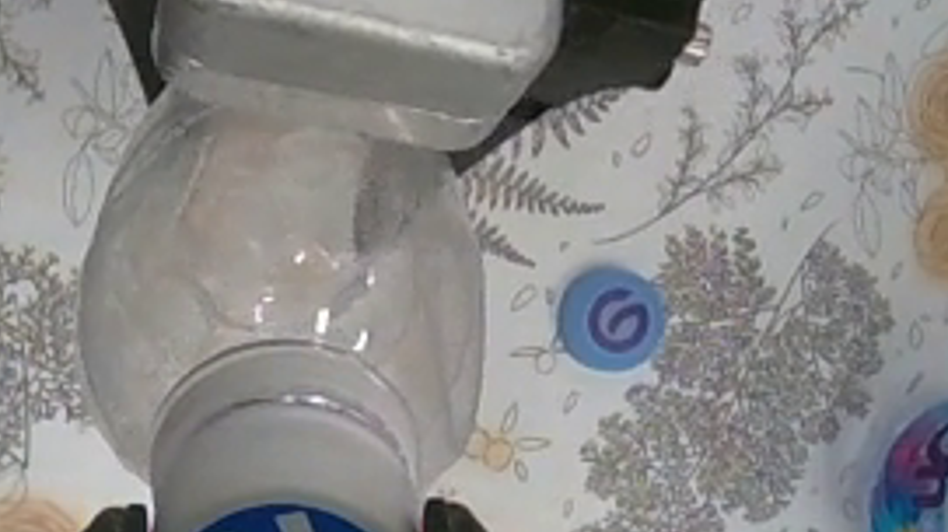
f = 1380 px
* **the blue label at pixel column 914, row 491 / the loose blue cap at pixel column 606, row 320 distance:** 100 mm
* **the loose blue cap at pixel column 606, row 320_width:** 32 mm
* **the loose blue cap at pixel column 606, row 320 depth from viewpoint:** 414 mm
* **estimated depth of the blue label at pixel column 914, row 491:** 391 mm
